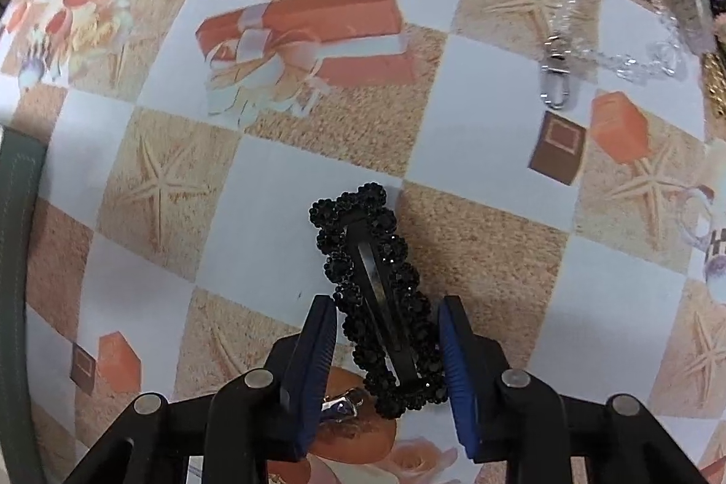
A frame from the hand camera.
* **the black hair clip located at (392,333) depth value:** 4.6 inches
